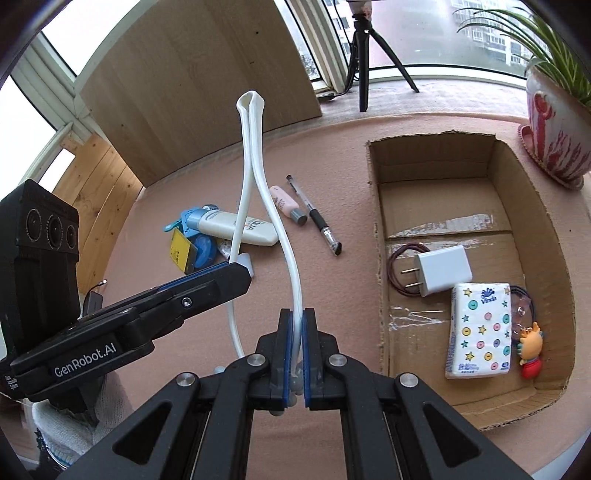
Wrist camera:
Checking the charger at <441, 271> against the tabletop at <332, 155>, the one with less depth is the charger.
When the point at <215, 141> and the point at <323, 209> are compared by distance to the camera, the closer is the point at <323, 209>.
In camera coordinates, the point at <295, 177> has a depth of 31.5 centimeters.
